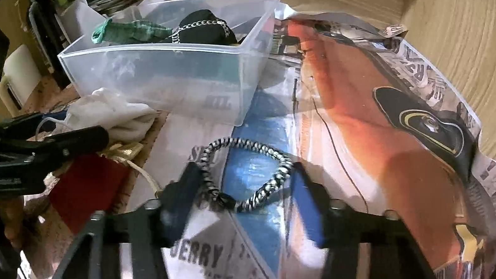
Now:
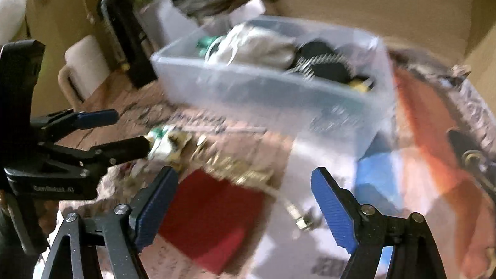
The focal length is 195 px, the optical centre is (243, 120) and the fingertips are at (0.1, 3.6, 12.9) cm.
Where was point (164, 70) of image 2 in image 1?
[68, 63]
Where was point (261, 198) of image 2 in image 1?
[128, 173]
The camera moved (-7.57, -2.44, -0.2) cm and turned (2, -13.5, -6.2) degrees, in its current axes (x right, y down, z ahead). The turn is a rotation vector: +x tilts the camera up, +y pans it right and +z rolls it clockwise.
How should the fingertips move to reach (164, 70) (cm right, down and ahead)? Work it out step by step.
In image 1: (68, 63)
Lens distortion: too large to triangulate
Depth ≈ 21.5 cm
Right of the camera ≈ -9.5 cm
Down from the camera ≈ -6.0 cm
From the fingertips = (right, down, depth) - fingertips = (-9.5, -6.0, 21.5) - (0.1, 3.6, 12.9) = (-9.6, -9.6, 8.6) cm
Would the fingertips close on that exact spot? no
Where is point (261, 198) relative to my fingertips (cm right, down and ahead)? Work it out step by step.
In image 1: (128, 173)
Lens distortion: too large to triangulate
Depth ≈ 14.0 cm
Right of the camera ≈ 1.4 cm
Down from the camera ≈ 6.0 cm
From the fingertips = (right, down, depth) - fingertips = (1.4, 6.0, 14.0) - (0.1, 3.6, 12.9) = (1.3, 2.4, 1.1) cm
Would the fingertips close on that exact spot? no
